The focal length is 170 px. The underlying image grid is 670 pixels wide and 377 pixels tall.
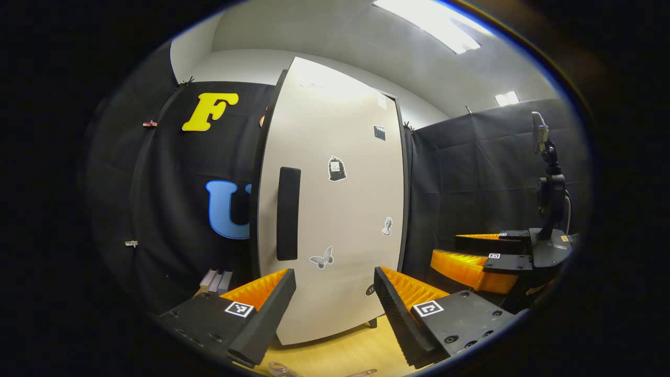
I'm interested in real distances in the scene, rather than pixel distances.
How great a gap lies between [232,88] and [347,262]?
1.247m

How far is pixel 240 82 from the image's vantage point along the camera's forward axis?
789 mm

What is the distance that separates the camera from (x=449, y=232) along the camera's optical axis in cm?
90.3

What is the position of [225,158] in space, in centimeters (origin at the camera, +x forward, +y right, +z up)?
(71.0, -54.4, 18.3)

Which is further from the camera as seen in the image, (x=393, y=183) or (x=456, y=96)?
(x=456, y=96)

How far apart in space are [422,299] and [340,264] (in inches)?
12.19

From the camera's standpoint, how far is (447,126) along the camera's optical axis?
3.467 feet

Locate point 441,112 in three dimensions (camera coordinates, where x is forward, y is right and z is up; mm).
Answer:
(1629, 1418, 1148)

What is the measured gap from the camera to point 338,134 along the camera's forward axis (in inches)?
15.30

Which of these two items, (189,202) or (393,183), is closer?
(393,183)

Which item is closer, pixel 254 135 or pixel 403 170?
pixel 403 170

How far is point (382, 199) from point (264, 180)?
29.0cm

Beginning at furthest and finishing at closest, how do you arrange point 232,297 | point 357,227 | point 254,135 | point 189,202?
point 254,135 → point 189,202 → point 357,227 → point 232,297

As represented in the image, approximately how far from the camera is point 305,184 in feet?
1.136

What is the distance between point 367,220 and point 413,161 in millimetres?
1146

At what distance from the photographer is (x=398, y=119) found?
47.5 centimetres

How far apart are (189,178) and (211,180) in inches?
5.44

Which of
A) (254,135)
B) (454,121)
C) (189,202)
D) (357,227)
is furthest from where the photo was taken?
(454,121)

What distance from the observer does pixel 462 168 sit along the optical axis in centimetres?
91.7

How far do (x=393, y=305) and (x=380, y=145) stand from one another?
16.90 inches

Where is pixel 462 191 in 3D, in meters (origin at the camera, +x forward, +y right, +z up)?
(0.893, 0.882, -0.014)

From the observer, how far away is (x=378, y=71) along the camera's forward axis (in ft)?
4.322

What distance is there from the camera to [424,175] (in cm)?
118.0
